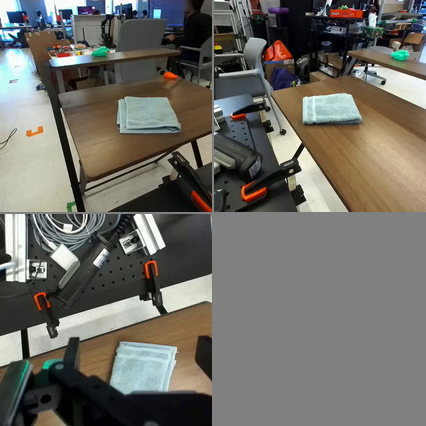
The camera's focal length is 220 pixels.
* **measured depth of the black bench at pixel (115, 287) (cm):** 53
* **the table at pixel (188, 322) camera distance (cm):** 60
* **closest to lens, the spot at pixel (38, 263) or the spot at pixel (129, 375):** spot at pixel (38, 263)
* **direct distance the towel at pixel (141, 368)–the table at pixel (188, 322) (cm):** 18
